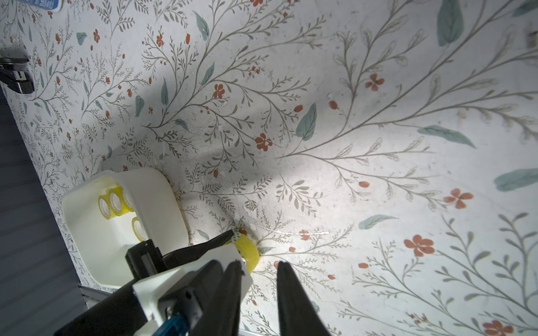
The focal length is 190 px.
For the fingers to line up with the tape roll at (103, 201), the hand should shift 0.30 metres to the left.
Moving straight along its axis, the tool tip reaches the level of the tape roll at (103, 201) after 0.23 metres.
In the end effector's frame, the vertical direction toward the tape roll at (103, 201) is down.
